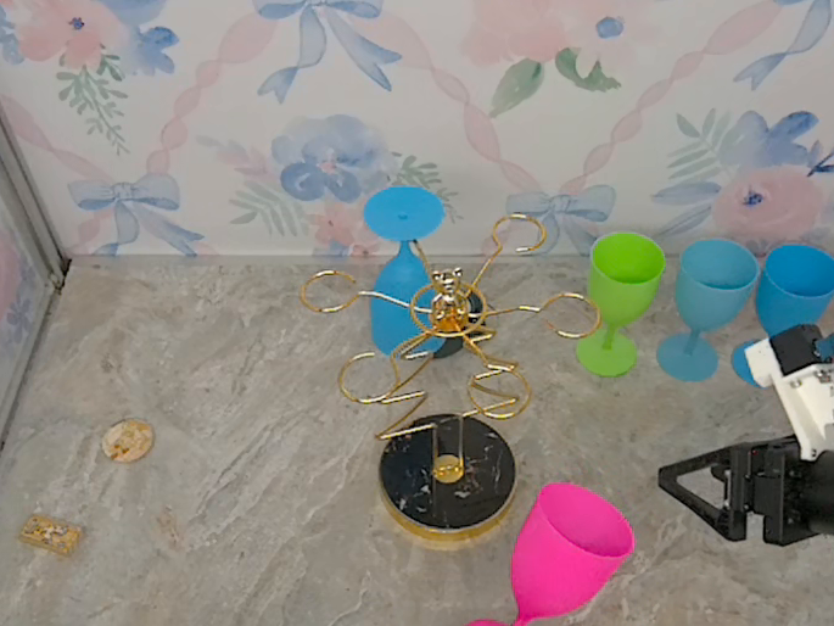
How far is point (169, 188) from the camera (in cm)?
117.8
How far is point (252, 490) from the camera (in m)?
1.015
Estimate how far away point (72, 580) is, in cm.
94.6
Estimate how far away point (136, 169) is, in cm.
116.1
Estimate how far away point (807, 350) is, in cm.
62.8
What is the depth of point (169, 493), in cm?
101.4
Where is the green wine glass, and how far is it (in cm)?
(626, 272), 100.6 cm
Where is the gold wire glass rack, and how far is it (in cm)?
(437, 393), 109.9 cm
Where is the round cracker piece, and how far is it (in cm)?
(126, 441), 104.5 cm
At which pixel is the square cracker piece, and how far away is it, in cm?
(63, 538), 95.9 cm
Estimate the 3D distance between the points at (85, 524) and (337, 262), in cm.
47.9
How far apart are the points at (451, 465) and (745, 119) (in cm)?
55.3
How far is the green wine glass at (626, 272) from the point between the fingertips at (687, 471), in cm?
35.4
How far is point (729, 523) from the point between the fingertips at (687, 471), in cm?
9.3
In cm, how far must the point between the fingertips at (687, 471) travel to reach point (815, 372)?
13.1
